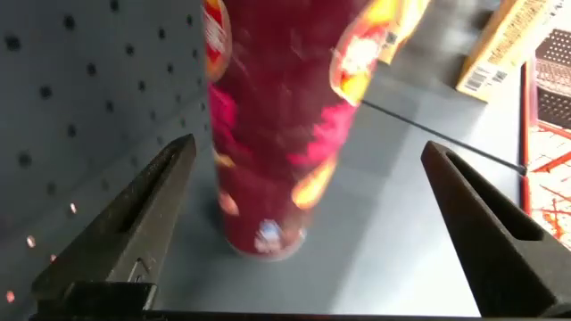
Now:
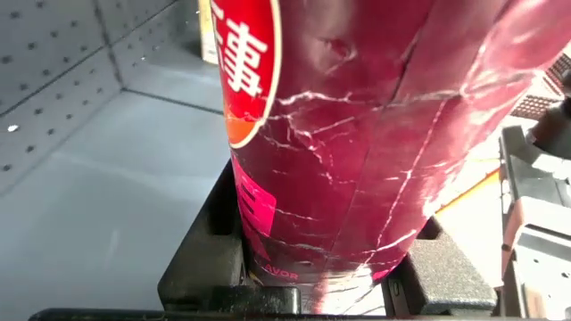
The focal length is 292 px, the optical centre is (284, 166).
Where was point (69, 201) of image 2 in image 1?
hidden
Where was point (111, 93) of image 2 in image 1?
hidden
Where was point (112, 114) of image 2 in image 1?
hidden
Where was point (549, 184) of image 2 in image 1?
out of view
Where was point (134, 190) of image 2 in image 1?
hidden
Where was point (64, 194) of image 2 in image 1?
hidden
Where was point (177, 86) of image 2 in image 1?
hidden
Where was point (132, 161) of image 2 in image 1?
hidden
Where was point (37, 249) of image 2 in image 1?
hidden
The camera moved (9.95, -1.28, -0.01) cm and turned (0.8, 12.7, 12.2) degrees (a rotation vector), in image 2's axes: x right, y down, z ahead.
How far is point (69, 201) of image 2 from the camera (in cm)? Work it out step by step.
In image 1: hidden, so can't triangulate
Depth by eye ≈ 22.8 cm
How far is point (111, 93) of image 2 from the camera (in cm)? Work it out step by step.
In image 1: hidden, so can't triangulate
Depth by eye ≈ 30.5 cm
